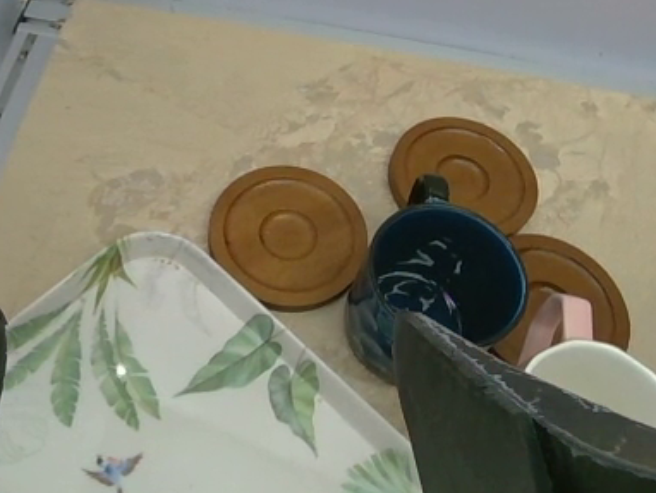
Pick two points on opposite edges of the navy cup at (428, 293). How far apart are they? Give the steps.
True size ≈ 11.3 cm
Edges: (364, 364), (491, 225)
Size in the image = √((491 − 364)² + (364 − 225)²) = 188 px
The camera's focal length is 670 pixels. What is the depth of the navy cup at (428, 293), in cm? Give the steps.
Distance = focal length × true size / size in the image = 670 × 11.3 / 188 = 40.3 cm
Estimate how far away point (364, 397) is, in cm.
41.5
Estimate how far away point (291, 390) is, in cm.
40.9
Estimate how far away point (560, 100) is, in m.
0.554
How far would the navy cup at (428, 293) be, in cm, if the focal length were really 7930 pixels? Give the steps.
Distance = focal length × true size / size in the image = 7930 × 11.3 / 188 = 476.6 cm
